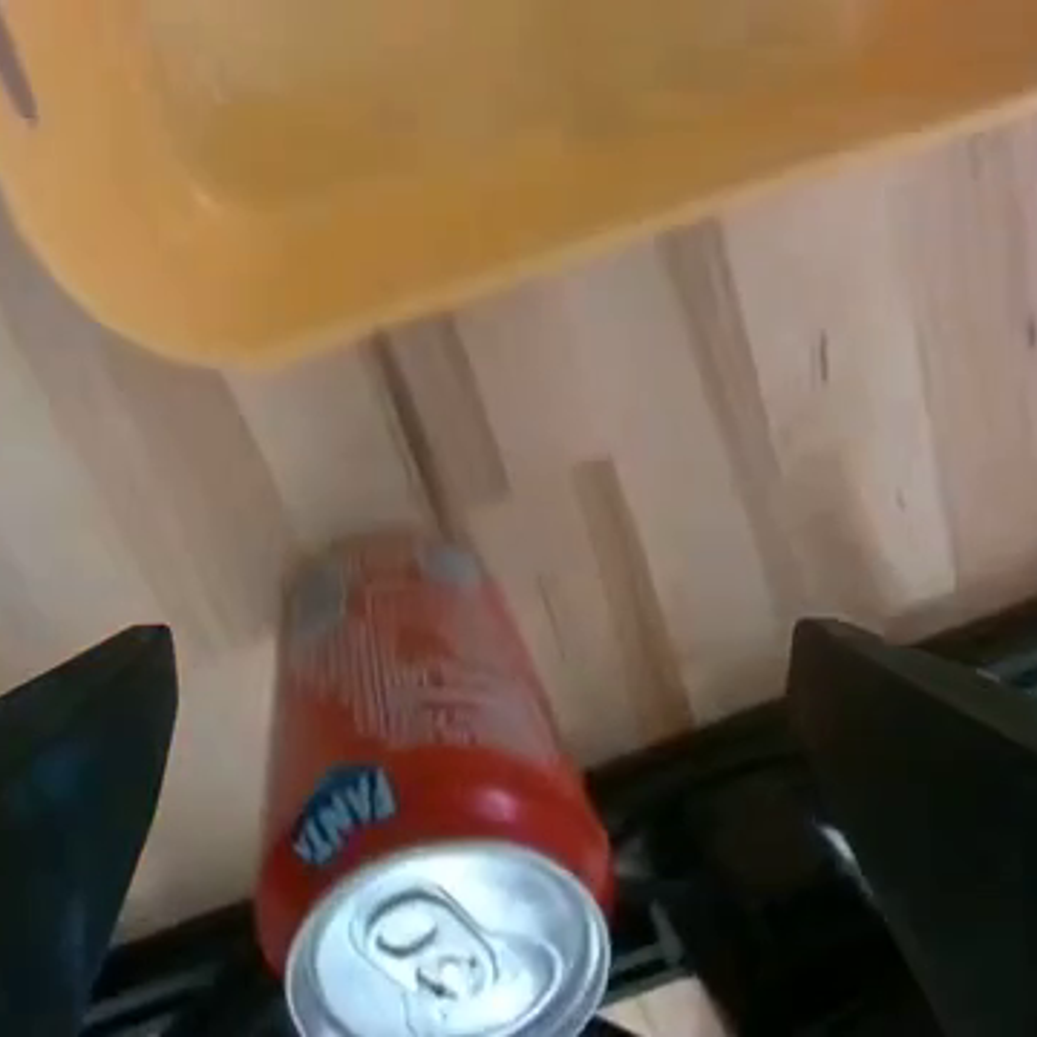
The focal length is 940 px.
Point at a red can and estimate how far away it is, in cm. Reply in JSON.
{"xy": [439, 877], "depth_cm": 15.4}
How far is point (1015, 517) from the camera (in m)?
0.283
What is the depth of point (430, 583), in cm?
23.0
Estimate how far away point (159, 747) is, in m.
0.101
